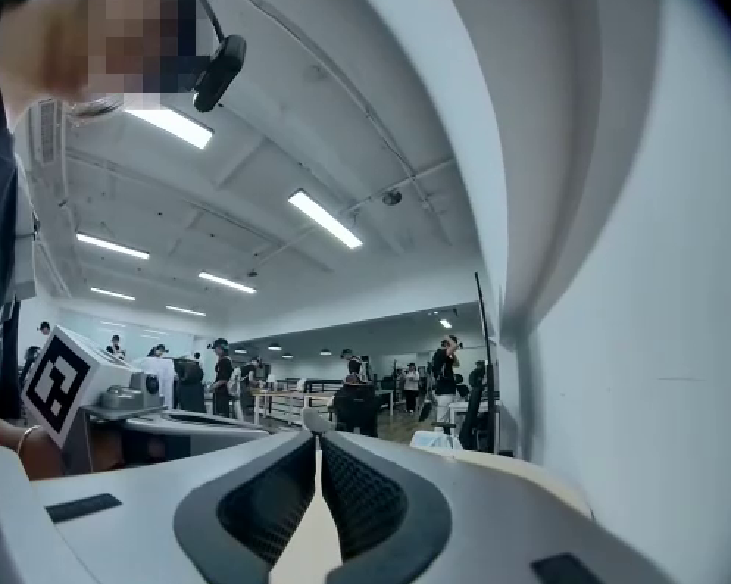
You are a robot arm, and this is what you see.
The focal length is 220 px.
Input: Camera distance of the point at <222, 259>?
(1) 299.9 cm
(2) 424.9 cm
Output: (2)
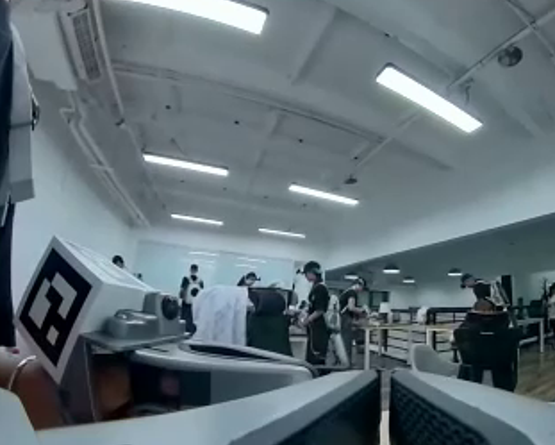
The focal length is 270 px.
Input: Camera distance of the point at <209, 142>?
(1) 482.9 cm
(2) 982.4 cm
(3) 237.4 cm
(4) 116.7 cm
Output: (1)
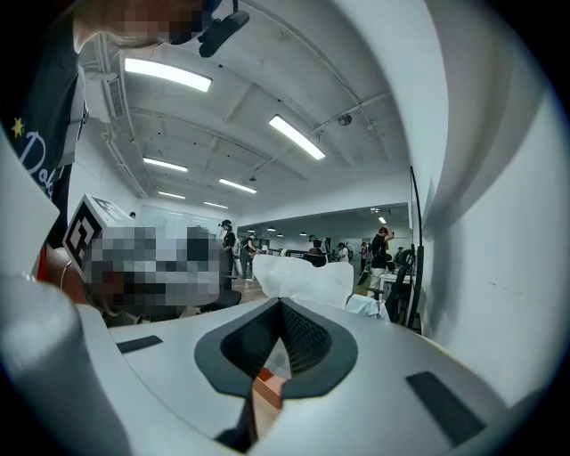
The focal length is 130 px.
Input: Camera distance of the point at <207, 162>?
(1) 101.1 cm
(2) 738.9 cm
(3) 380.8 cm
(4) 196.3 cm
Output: (3)
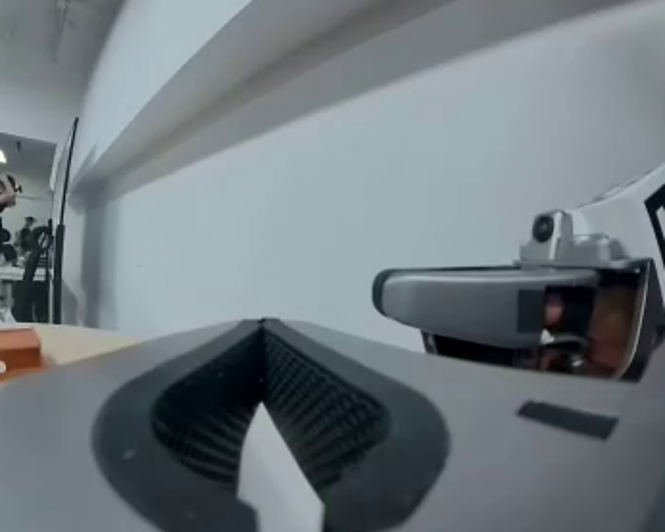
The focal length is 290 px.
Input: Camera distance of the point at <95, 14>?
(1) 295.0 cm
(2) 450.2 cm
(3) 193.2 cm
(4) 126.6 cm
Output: (4)
